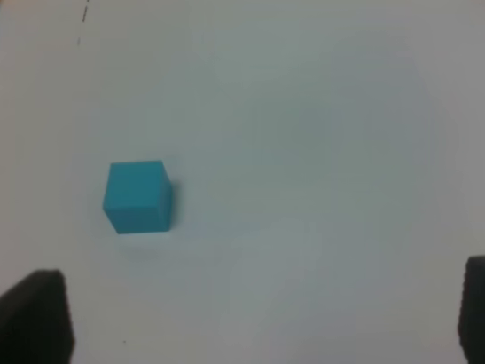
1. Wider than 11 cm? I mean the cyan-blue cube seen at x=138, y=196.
no
